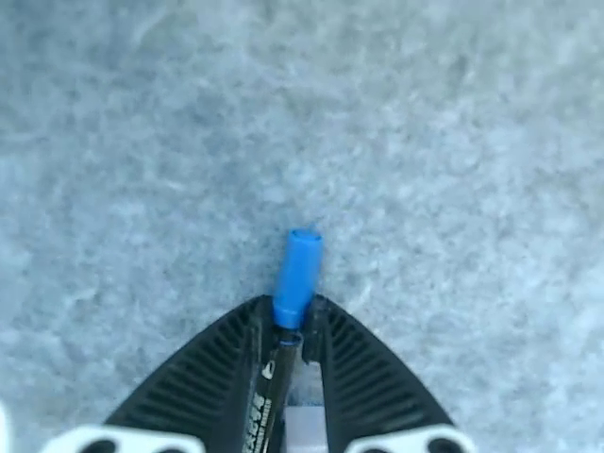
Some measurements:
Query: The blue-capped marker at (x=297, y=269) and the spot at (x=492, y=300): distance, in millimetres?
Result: about 52 millimetres
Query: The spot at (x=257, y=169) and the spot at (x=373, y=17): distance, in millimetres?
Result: about 42 millimetres
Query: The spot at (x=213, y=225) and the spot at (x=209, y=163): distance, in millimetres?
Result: about 16 millimetres
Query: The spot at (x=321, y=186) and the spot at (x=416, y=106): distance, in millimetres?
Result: about 29 millimetres
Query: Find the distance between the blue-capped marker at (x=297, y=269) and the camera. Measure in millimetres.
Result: about 110 millimetres
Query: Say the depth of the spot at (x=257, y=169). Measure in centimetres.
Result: about 10.3 centimetres
